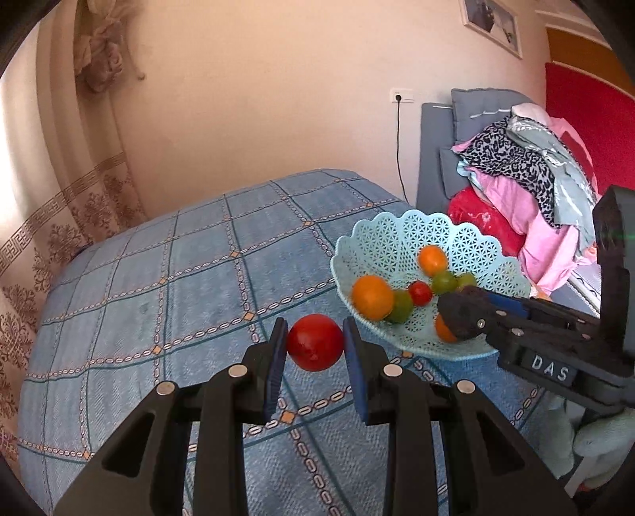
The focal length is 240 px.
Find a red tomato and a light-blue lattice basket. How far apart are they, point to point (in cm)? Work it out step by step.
Red tomato: pixel (314, 342), depth ≈ 10.8 cm
Light-blue lattice basket: pixel (380, 238), depth ≈ 29.9 cm
Gap in the image plane ≈ 10.6 cm
Depth gap = 29.9 − 10.8 = 19.1 cm
Distance = √(gap in the image plane² + depth gap²) = √(10.6² + 19.1²) = 21.8 cm
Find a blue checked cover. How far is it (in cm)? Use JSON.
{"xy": [177, 278], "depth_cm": 33.2}
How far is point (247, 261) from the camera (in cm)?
34.8
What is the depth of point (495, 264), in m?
0.237
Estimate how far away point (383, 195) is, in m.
0.463
